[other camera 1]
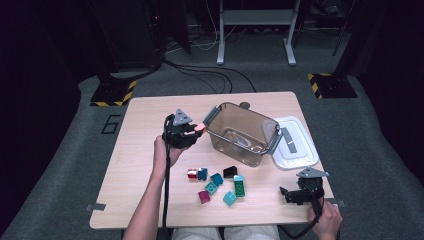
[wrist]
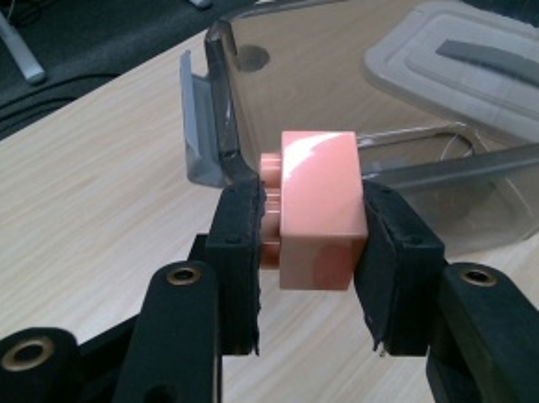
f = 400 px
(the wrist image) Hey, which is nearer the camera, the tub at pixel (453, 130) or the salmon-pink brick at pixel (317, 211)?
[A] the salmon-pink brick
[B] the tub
A
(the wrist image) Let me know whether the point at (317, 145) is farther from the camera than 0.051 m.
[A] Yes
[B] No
A
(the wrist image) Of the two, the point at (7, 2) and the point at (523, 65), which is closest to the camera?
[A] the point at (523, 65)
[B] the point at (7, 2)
A
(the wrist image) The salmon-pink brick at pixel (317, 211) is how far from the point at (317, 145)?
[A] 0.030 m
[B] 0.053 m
A
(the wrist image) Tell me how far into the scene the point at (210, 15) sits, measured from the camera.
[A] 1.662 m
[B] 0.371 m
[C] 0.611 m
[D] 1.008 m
A
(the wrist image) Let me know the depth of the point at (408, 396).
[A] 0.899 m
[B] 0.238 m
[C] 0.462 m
B
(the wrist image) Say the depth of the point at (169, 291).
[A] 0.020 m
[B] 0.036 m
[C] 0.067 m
C
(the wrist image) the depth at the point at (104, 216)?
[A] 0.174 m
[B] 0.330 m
B
